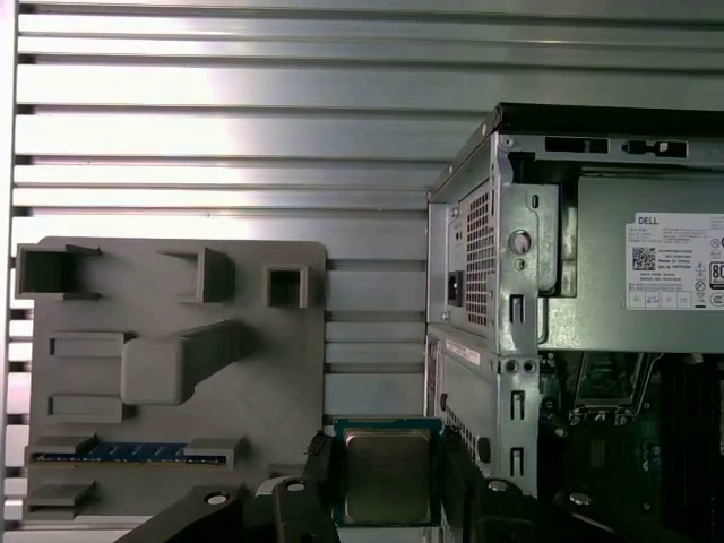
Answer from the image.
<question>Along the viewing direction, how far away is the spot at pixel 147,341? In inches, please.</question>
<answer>8in.</answer>
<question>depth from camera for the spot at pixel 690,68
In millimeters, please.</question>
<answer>361mm.</answer>
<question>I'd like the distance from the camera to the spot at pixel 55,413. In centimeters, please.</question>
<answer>32cm.</answer>
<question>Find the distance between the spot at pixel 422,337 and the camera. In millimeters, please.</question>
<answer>348mm.</answer>
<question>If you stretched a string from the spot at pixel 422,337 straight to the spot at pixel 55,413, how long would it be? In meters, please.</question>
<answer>0.28m.</answer>
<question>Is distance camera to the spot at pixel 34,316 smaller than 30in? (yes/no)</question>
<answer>Yes.</answer>
